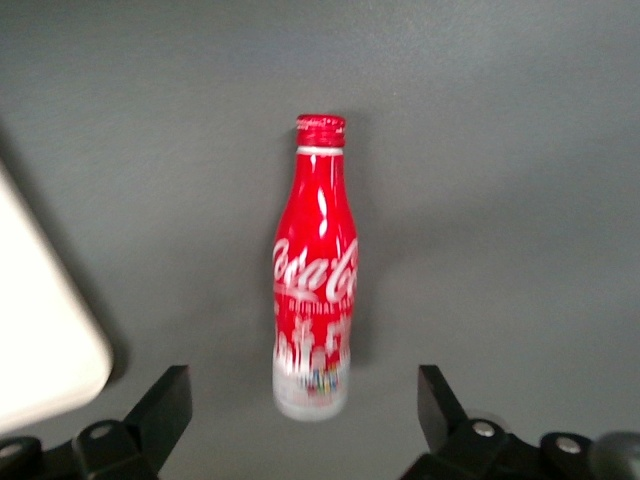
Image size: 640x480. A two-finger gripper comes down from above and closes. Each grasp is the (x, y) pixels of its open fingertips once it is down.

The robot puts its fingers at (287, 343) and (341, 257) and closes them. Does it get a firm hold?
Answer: No

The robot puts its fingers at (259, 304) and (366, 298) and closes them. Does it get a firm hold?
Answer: Yes

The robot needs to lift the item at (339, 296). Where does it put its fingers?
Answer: [[257, 265], [370, 267]]

